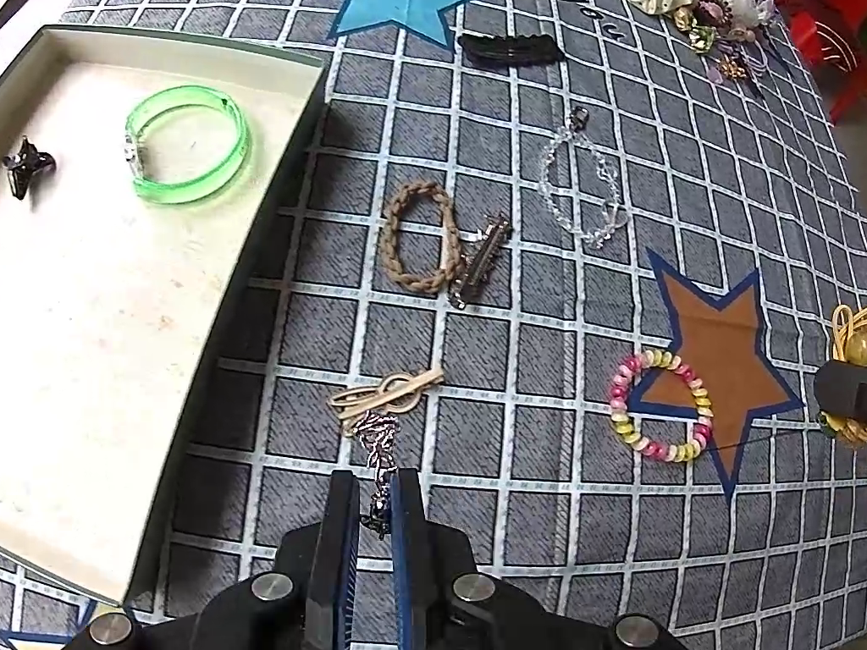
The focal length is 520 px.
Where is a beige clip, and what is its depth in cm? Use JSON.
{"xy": [395, 393], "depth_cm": 24.9}
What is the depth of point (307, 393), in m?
0.248
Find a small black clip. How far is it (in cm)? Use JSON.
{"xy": [29, 160], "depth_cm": 24.4}
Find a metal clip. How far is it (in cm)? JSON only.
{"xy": [466, 289], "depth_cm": 25.8}
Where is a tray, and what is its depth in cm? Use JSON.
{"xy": [33, 355], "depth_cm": 23.2}
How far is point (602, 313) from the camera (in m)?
0.276
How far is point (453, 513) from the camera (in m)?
0.241
